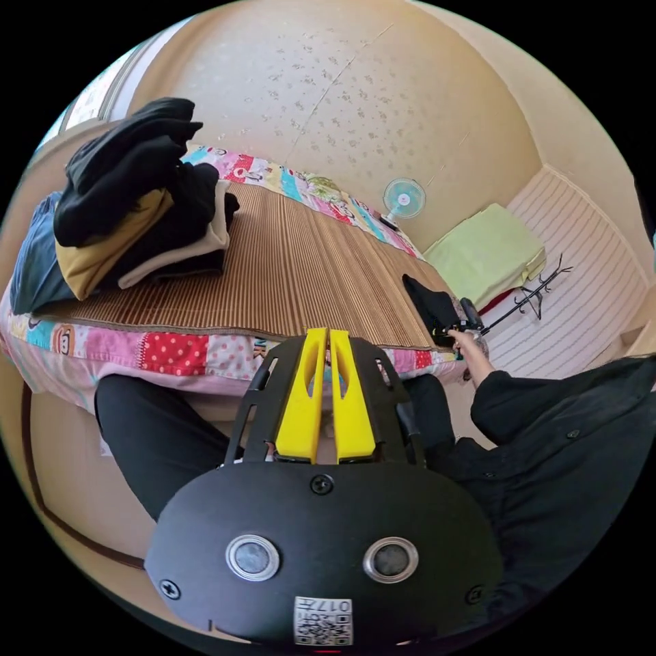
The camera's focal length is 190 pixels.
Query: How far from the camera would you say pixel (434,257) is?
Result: 222.0 centimeters.
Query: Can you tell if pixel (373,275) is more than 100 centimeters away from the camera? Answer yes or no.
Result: No.
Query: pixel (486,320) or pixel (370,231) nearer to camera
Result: Pixel (370,231).
